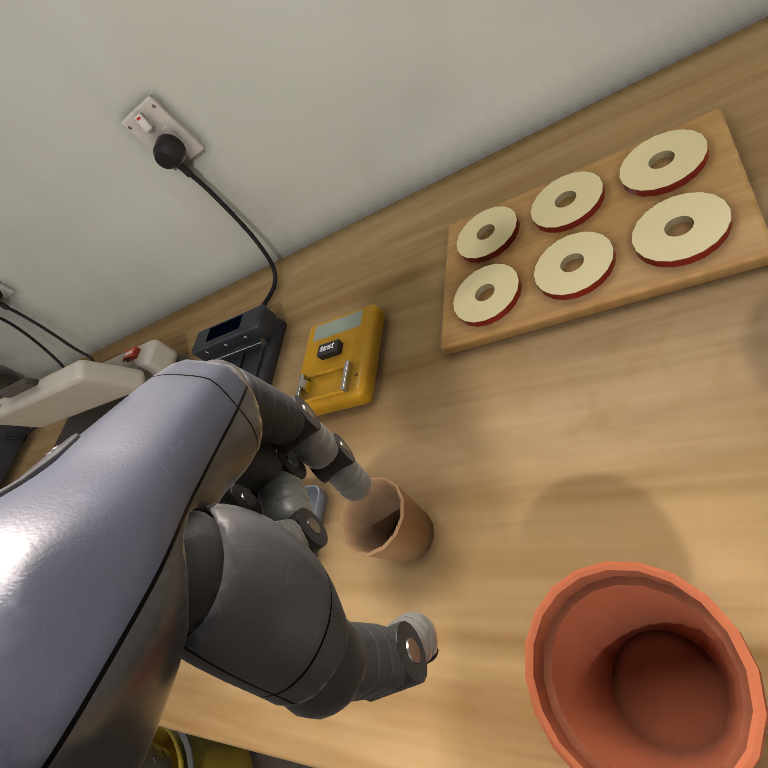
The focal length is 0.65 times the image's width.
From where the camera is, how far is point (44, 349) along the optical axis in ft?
3.51

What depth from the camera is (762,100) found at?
0.42 metres

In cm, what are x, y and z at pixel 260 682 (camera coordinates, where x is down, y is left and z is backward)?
(5.8, 2.4, -9.9)

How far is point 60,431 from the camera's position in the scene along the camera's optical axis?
3.301ft

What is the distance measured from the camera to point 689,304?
371mm

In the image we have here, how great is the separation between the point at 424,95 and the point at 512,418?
0.38 metres

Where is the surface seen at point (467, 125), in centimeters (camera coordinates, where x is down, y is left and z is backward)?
(-29.8, -9.6, -58.4)

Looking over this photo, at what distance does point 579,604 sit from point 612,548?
8.1 cm

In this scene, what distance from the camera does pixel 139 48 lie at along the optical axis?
1.809ft

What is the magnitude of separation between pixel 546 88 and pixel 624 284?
0.912 ft

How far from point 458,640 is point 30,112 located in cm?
76.9

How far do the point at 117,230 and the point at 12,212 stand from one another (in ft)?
0.53

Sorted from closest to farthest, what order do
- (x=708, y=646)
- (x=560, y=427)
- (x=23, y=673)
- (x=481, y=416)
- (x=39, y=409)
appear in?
(x=23, y=673) → (x=708, y=646) → (x=560, y=427) → (x=481, y=416) → (x=39, y=409)

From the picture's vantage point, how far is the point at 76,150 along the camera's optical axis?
67.5cm

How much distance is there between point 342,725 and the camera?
0.37m

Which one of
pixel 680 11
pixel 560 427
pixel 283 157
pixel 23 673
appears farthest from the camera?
pixel 283 157

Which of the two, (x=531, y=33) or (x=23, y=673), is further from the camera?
(x=531, y=33)

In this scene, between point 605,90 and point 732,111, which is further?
point 605,90

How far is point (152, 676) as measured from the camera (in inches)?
2.85

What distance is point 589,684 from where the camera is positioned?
269 millimetres

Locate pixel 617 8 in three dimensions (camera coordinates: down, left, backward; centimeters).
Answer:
(-34.9, -21.7, -47.1)

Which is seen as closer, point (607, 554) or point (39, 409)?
point (607, 554)

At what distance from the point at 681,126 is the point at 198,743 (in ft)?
5.46
